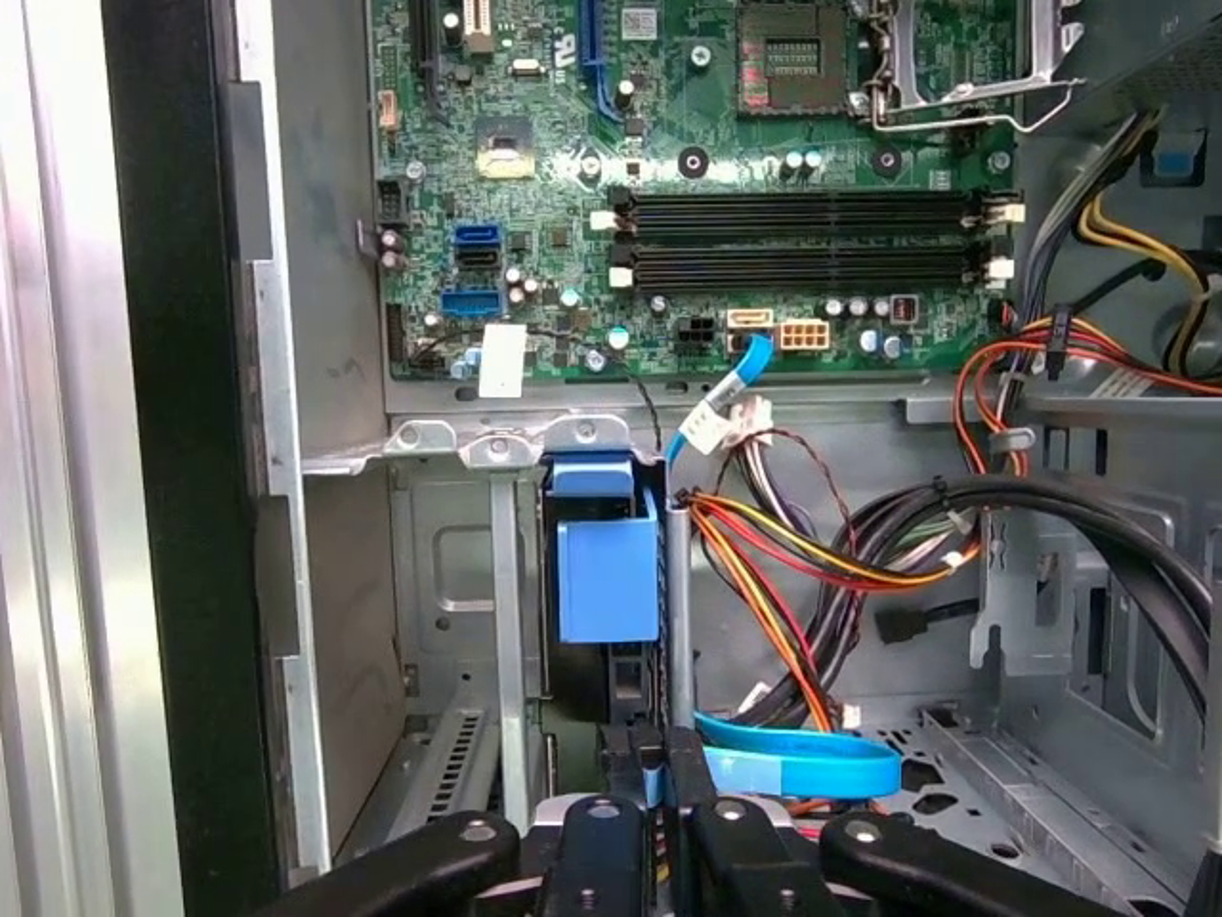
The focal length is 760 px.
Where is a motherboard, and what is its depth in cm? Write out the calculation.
Position in the image: (652, 182)
Endpoints: (377, 190), (1009, 190)
Apparent span = 1009 - 377 = 632 px
Actual span ≈ 24.1 cm
Depth = focal length × actual span / apparent span = 760 × 24.1 / 632 = 29.0 cm
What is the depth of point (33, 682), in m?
0.318
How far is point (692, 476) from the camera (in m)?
0.308
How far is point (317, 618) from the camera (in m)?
0.217
